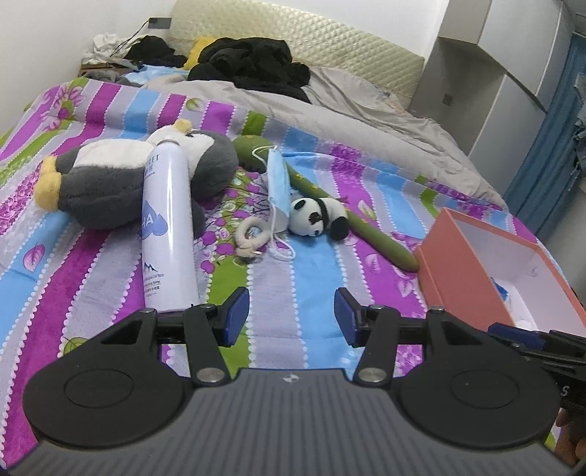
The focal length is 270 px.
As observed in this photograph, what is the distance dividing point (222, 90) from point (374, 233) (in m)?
0.50

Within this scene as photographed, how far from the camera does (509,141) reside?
62.72 inches

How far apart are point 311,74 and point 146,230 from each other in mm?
1012

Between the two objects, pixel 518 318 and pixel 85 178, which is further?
pixel 518 318

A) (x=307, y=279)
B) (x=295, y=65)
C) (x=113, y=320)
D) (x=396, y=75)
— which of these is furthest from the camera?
(x=396, y=75)

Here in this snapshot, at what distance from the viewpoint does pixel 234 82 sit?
2.684 ft

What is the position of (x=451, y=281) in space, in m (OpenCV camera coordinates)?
(0.224, 0.073, 0.332)

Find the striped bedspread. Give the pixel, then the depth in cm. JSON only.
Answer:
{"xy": [293, 278], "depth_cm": 34.9}

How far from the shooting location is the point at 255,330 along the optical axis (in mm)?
276

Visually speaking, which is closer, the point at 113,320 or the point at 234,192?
the point at 113,320

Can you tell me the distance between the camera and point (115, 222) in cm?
28.9

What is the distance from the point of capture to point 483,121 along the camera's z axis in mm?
1518

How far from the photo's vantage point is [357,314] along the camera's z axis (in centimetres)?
10.6

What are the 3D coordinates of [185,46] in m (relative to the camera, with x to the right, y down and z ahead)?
(-0.697, -1.200, 1.404)

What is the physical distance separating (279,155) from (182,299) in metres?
0.33

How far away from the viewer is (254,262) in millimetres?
355

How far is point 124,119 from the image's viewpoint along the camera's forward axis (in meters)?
0.52

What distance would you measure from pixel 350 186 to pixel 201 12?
1642 mm
